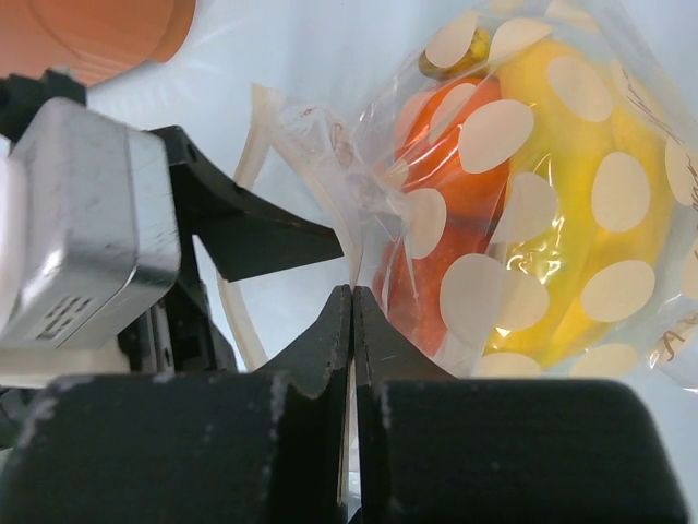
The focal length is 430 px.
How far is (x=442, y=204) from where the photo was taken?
0.197 meters

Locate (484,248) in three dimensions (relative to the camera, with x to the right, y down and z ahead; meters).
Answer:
(0.062, -0.001, 0.194)

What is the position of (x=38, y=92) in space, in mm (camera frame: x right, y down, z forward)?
(-82, -41, 111)

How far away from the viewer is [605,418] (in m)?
0.034

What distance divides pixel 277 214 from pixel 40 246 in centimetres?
12.0

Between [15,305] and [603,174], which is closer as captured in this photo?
[15,305]

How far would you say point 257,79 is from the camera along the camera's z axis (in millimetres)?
348

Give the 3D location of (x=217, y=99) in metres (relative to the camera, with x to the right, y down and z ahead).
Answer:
(-0.115, -0.130, 0.366)

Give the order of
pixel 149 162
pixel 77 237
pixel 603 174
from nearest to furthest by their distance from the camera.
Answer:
pixel 77 237 < pixel 149 162 < pixel 603 174

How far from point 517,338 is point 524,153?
3.36 inches

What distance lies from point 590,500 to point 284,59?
0.357 m

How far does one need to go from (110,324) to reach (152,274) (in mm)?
26

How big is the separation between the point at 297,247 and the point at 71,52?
25.8 cm

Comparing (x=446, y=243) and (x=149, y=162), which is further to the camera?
(x=446, y=243)

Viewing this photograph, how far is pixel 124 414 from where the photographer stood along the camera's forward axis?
3.5 cm

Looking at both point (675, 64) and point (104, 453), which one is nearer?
point (104, 453)

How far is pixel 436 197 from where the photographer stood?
199 millimetres

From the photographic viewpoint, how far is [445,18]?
0.283 metres

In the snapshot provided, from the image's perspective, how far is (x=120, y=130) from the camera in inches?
3.98

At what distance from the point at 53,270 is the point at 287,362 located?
0.049 m

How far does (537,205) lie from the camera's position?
185 mm

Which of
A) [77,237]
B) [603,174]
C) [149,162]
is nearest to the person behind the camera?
[77,237]

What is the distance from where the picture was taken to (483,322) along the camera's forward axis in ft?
0.648
